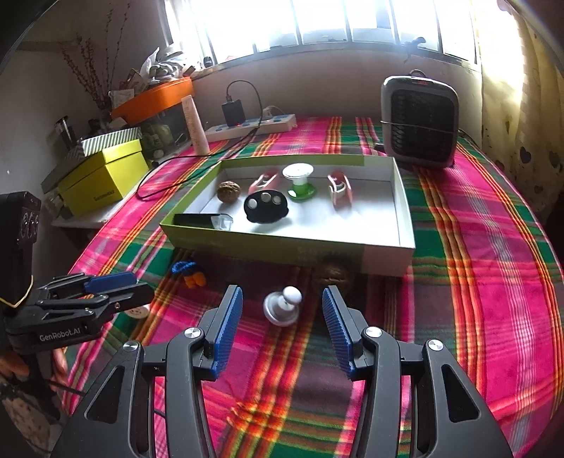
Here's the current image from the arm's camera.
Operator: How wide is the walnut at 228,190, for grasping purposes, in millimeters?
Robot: 30 mm
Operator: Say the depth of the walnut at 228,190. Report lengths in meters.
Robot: 0.26 m
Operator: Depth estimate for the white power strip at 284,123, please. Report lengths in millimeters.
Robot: 442 mm
